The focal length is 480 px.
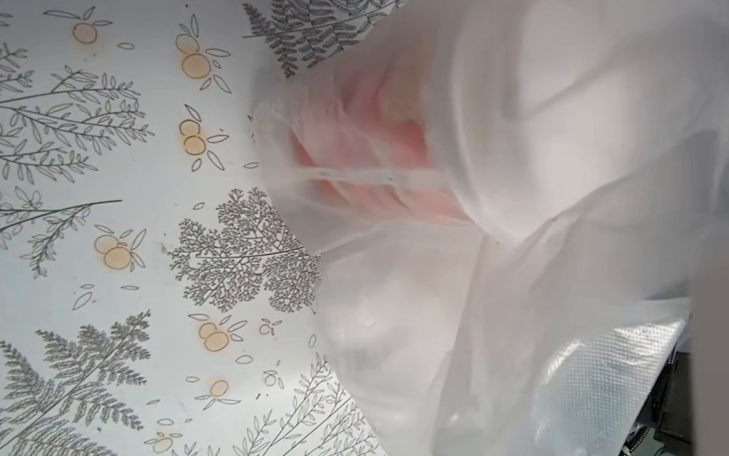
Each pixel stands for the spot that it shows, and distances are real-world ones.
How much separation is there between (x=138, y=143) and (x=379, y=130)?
0.465ft

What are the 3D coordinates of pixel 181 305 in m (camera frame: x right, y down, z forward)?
(-0.088, 0.038, 0.277)

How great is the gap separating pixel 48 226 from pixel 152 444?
10.9cm

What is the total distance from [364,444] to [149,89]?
0.23m

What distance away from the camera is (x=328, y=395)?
12.47 inches

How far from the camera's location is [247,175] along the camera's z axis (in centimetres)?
28.9

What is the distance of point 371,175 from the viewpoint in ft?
0.66

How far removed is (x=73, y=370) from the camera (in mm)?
258

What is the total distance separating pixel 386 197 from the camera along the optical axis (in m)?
0.21

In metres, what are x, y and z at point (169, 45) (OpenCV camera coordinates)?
(-0.089, -0.082, 0.270)

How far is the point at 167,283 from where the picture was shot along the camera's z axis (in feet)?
0.90

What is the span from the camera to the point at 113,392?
10.46 inches

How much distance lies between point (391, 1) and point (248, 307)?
200 millimetres

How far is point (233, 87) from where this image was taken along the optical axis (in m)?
0.28

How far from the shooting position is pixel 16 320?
0.25 meters

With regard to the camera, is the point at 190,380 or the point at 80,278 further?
the point at 190,380

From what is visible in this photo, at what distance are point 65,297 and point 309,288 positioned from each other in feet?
0.36

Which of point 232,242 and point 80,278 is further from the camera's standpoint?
point 232,242

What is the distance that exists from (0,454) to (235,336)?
9.8 cm

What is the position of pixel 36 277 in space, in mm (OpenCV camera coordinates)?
(-135, 21, 251)

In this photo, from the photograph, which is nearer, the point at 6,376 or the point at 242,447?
the point at 6,376
